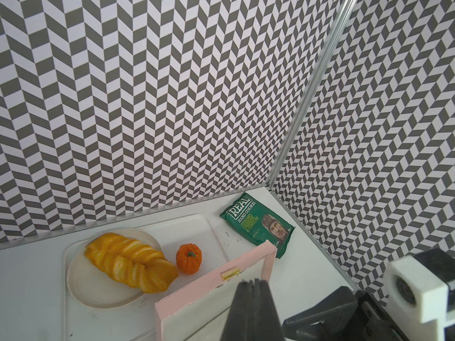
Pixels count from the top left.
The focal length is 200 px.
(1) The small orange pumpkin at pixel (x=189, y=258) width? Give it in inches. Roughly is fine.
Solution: Roughly 3 in
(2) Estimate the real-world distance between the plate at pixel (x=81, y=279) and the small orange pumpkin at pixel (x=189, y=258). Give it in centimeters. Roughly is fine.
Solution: Roughly 25 cm
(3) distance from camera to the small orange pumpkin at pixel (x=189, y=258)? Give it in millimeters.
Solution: Roughly 540 mm
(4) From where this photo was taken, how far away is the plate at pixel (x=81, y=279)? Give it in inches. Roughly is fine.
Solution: Roughly 19 in
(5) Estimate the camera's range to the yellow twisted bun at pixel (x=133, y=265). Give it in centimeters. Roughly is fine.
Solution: Roughly 47 cm
